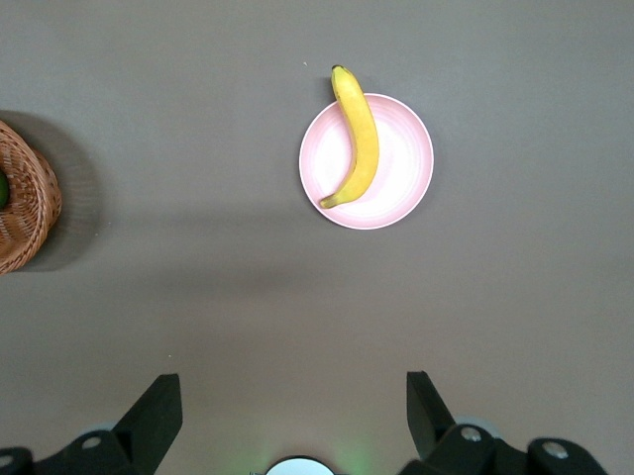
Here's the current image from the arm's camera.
What two moves in the plane at right angles to the fingers would put the TCP in line with the banana at <360, 119>?
Right by 3 in / up by 7 in.
Along the direction of approach, how far does the banana at <360, 119> lie ahead of the tips?
Approximately 15 in.
